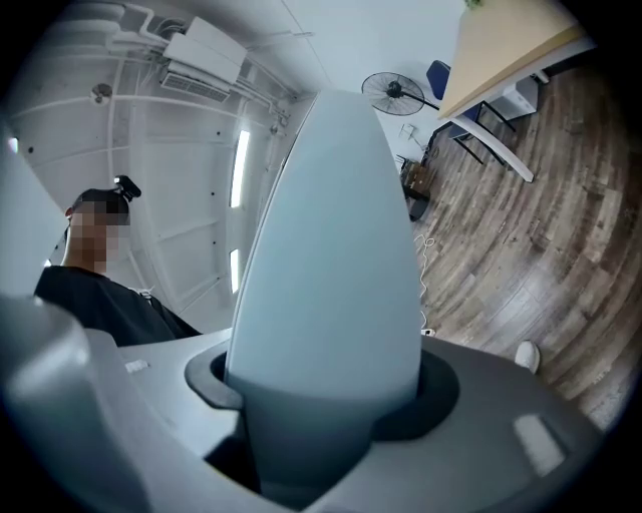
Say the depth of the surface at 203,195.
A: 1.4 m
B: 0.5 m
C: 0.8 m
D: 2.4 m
D
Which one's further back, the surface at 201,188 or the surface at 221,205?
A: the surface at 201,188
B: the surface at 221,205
B
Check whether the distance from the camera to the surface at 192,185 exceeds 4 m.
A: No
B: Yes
A
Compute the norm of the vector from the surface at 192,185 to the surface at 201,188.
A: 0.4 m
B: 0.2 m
B
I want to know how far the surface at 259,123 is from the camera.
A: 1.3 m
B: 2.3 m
B
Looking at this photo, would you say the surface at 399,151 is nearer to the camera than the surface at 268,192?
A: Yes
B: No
A
